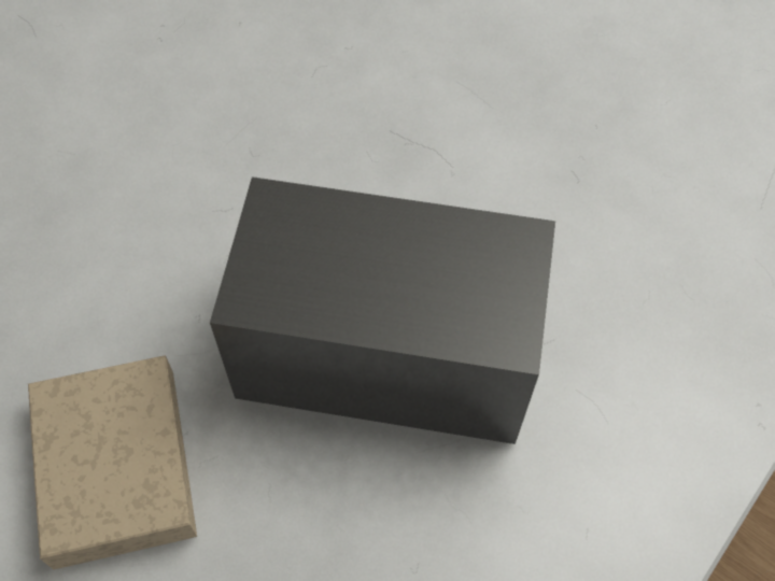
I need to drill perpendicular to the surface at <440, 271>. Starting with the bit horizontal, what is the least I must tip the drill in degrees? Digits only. 90
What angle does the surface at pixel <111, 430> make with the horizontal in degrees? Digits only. 0
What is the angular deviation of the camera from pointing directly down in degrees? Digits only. 29
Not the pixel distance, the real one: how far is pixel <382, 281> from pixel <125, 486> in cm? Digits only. 13.7
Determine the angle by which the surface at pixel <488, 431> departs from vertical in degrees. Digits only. 0
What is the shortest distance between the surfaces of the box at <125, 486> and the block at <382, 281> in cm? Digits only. 2.5
